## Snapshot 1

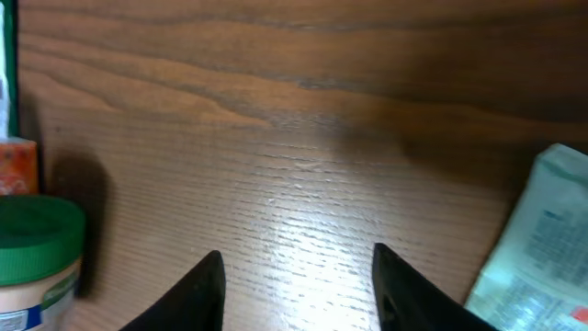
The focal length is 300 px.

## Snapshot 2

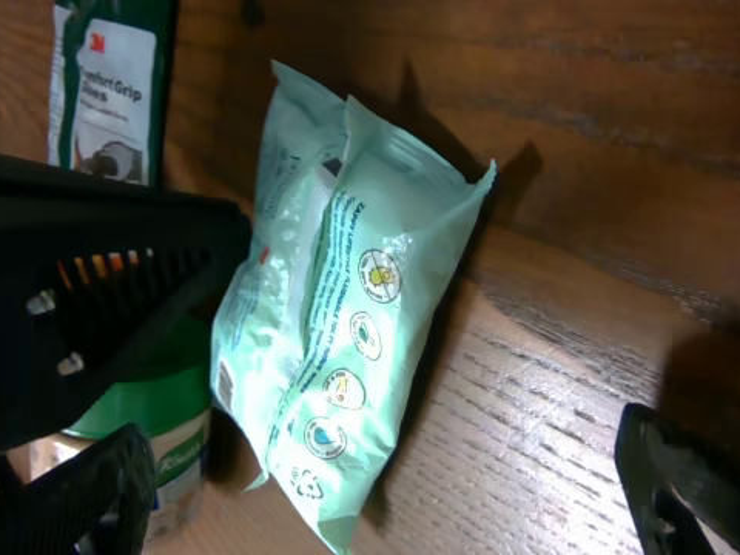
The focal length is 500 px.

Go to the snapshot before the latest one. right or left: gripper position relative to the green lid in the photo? Right.
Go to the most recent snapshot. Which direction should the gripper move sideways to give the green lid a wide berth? Right.
